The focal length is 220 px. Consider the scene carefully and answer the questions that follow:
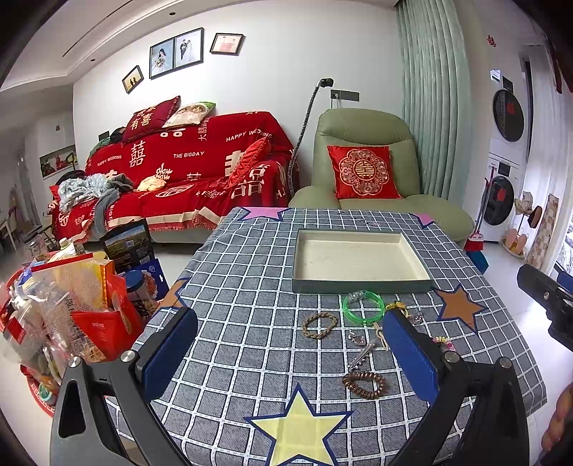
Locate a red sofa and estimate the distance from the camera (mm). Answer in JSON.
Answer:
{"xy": [186, 172], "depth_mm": 1674}

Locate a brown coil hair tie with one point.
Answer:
[365,384]

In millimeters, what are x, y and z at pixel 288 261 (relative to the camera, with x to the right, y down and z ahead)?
(-1, 37, 508)

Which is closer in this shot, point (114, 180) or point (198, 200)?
point (198, 200)

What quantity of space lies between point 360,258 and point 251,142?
57.59 inches

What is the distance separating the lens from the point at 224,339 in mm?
322

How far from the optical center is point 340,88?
1550mm

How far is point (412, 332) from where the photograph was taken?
0.08 m

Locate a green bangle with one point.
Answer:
[362,305]

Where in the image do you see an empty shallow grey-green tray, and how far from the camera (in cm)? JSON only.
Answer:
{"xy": [362, 285], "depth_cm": 39.1}

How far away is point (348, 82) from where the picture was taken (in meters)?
1.51

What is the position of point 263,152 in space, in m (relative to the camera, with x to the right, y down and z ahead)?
(-0.158, -0.578, 1.294)

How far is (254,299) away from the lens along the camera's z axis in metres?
0.40

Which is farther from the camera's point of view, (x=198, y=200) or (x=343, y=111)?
(x=343, y=111)

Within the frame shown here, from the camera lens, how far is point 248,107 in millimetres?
1689

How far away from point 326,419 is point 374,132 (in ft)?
5.21

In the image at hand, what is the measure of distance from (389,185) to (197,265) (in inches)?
46.01

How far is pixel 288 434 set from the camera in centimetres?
19.3

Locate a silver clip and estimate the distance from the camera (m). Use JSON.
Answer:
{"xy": [361, 356], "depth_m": 0.281}

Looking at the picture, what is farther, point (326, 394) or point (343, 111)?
point (343, 111)

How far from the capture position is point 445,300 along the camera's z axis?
364 mm

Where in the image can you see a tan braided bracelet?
(320, 324)

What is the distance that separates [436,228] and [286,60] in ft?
6.11
